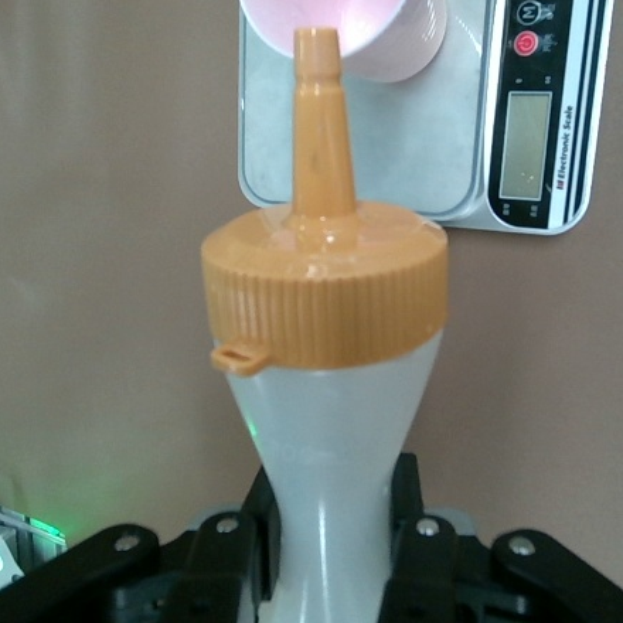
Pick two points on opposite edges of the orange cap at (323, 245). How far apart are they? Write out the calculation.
Real size: about 6.3 cm
Endpoints: (301, 30), (336, 367)
Apparent size = sqrt((336 - 301)^2 + (367 - 30)^2) = 339 px
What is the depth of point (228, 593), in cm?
9.0
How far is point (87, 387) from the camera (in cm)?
46.2
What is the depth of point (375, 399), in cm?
10.6
